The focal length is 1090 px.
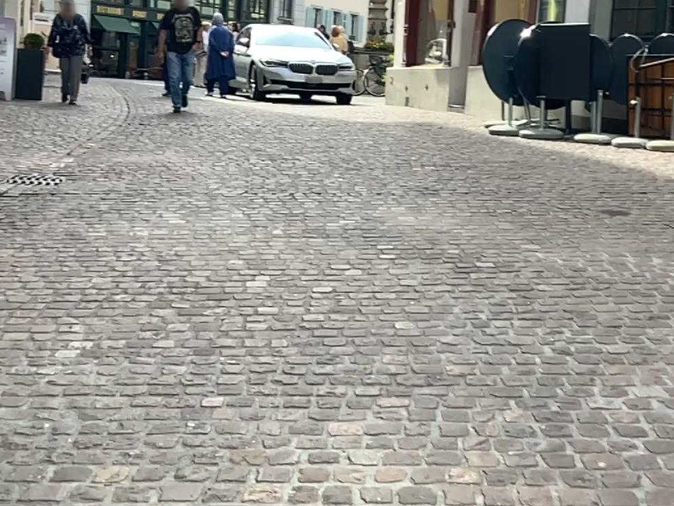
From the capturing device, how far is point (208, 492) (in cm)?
282

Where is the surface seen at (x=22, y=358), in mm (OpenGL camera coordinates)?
(-1095, -363, -3846)

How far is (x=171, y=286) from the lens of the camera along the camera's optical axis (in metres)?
4.88

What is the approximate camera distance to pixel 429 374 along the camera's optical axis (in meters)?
3.70

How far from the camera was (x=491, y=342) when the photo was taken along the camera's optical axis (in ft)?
13.3

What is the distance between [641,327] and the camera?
13.9 ft

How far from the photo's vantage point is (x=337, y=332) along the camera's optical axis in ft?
13.7

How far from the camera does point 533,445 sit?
10.2ft

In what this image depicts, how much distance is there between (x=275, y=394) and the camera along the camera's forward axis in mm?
3498

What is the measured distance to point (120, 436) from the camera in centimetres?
318
